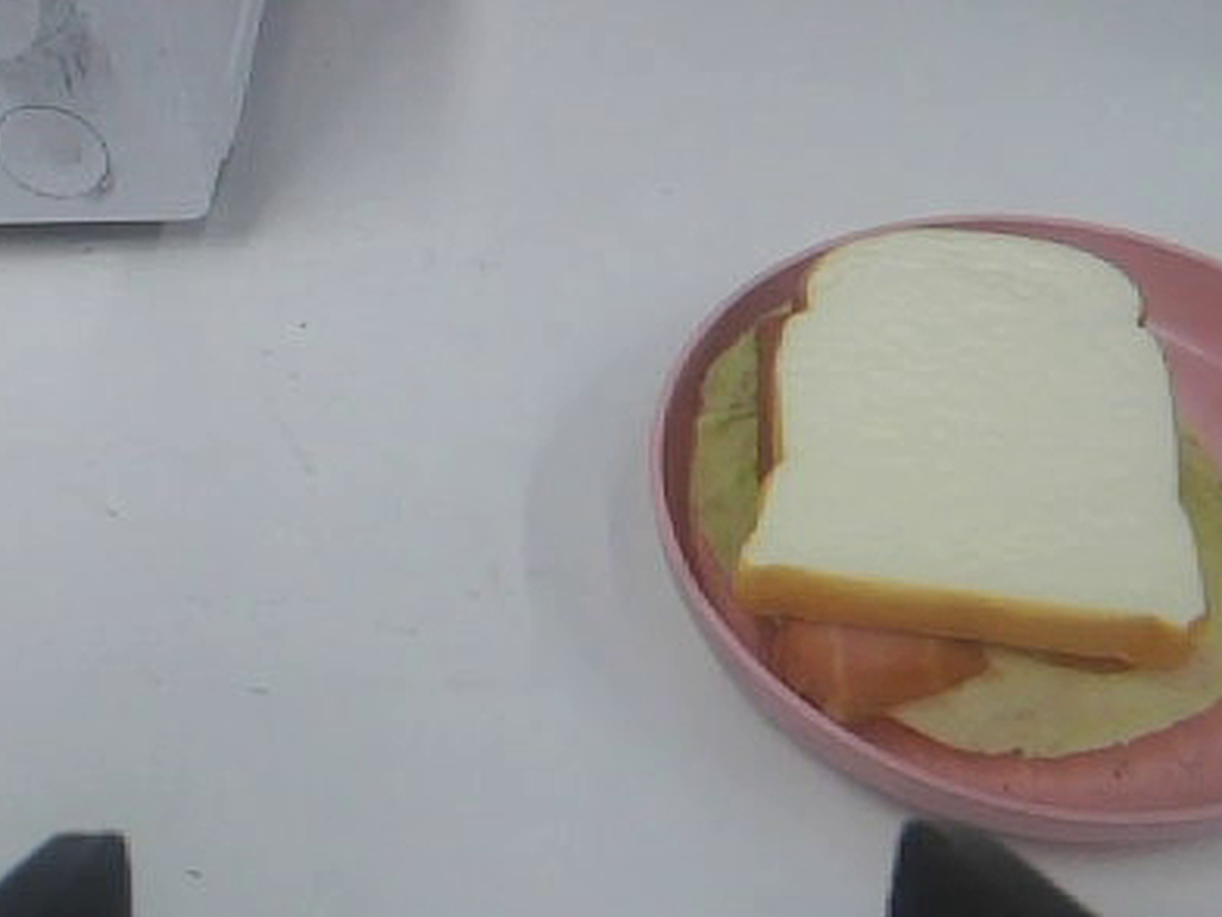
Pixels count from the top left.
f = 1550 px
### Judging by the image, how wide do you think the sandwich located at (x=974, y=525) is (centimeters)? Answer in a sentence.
The true width of the sandwich located at (x=974, y=525) is 12.3 cm.

